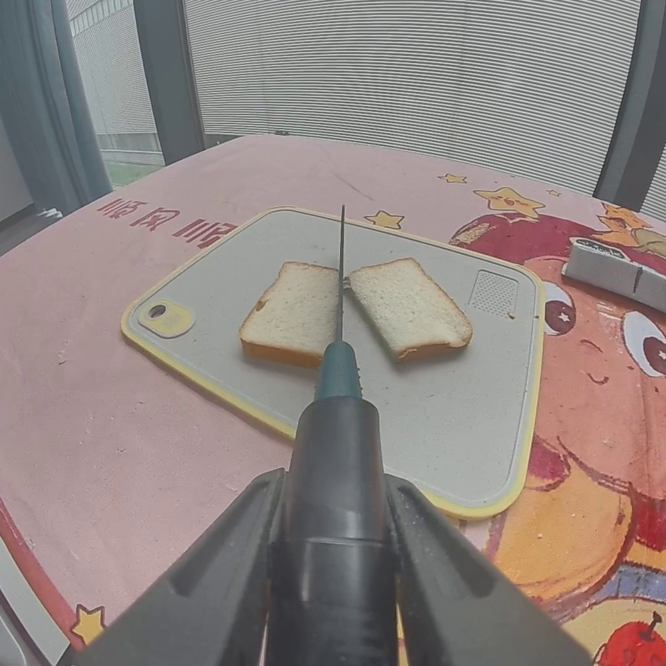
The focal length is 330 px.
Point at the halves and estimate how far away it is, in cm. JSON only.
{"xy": [293, 312], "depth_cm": 19.2}
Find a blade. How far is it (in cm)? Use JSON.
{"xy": [341, 276], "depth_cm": 21.1}
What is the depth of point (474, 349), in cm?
18.5
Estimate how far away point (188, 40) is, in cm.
97.5
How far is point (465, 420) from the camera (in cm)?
15.0
